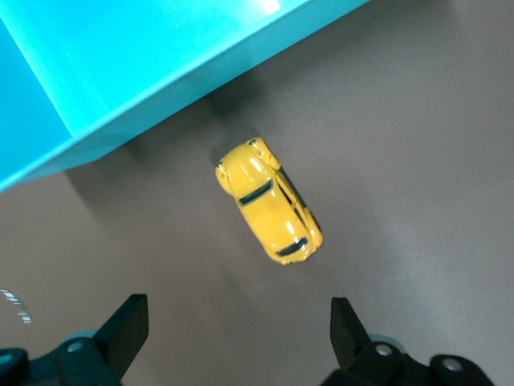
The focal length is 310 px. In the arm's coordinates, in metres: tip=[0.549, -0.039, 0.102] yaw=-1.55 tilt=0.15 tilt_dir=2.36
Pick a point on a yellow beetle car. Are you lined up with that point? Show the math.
Yellow beetle car: pixel (250, 174)
Going straight down, the gripper lands at: (261, 243)
Offset right in the picture ≈ -0.003 m
Offset up in the picture ≈ 0.064 m
Picture right, in the arm's axes = (cos(yaw), sin(yaw)) = (cos(-1.55), sin(-1.55)) = (0.021, -1.000)
Picture up, in the arm's axes = (-sin(yaw), cos(yaw)) = (1.000, 0.021)
Move = offset right · picture right + offset up · picture up = -0.003 · (0.021, -1.000) + 0.064 · (1.000, 0.021) = (0.064, 0.004) m
Goal = tip + move = (0.549, -0.039) + (0.064, 0.004) = (0.613, -0.035) m
Length of the move = √(0.064² + 0.004²) = 0.064 m
Lined up (within 0.02 m)? 0.064 ≥ 0.02, so no
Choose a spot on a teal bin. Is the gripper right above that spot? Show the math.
Teal bin: pixel (95, 71)
Going straight down, the gripper lands at: (261, 243)
Offset right in the picture ≈ -0.135 m
Offset up in the picture ≈ 0.148 m
Picture right, in the arm's axes = (cos(yaw), sin(yaw)) = (cos(-1.55), sin(-1.55)) = (0.021, -1.000)
Picture up, in the arm's axes = (-sin(yaw), cos(yaw)) = (1.000, 0.021)
Move = offset right · picture right + offset up · picture up = -0.135 · (0.021, -1.000) + 0.148 · (1.000, 0.021) = (0.145, 0.138) m
Goal = tip + move = (0.549, -0.039) + (0.145, 0.138) = (0.694, 0.099) m
Length of the move = √(0.145² + 0.138²) = 0.200 m
Lined up (within 0.02 m)? 0.200 ≥ 0.02, so no
